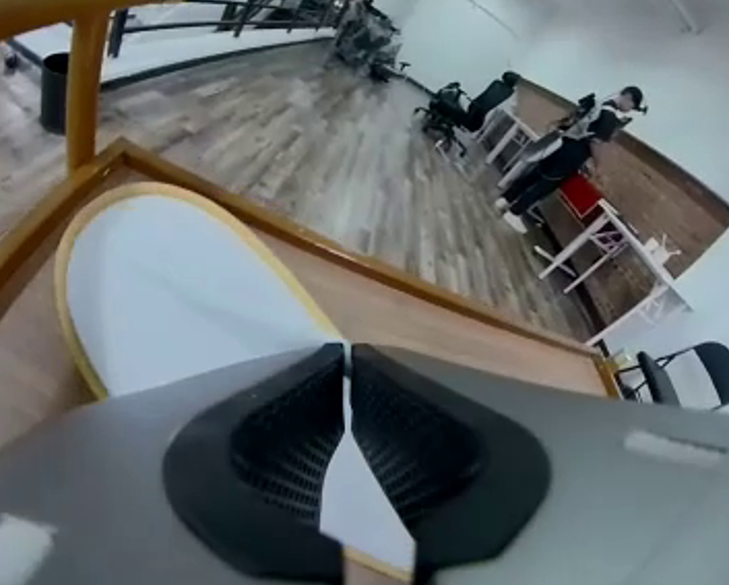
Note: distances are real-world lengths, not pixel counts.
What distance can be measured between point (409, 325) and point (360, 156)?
6.399 ft

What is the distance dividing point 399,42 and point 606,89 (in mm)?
3024

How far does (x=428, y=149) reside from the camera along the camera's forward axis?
2.90m

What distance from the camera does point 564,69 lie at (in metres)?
3.30

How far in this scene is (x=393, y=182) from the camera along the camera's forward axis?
1989 millimetres

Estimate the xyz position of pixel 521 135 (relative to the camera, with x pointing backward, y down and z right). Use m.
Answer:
(-3.877, -2.143, 2.349)

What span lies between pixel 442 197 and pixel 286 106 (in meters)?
1.38

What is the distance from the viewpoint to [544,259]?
2.71 m

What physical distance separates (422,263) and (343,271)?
1.41 m

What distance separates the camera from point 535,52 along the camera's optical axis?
13.192ft

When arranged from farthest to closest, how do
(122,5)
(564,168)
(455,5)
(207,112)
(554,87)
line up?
(455,5)
(554,87)
(564,168)
(207,112)
(122,5)

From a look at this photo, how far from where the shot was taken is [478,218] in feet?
8.00

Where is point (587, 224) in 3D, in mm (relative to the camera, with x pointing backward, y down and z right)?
(-2250, -452, 1841)

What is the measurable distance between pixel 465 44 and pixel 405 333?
6323 mm

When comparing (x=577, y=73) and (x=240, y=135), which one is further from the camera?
(x=577, y=73)

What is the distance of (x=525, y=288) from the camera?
6.989 feet

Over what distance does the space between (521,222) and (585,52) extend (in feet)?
9.53

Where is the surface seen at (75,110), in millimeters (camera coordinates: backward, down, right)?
(-114, -91, -167)

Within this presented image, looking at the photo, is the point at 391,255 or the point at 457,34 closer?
the point at 391,255

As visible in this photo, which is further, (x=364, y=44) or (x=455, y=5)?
(x=455, y=5)

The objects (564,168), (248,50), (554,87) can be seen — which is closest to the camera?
(248,50)

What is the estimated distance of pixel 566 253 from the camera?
237.5 cm

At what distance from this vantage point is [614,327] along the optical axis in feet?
5.47
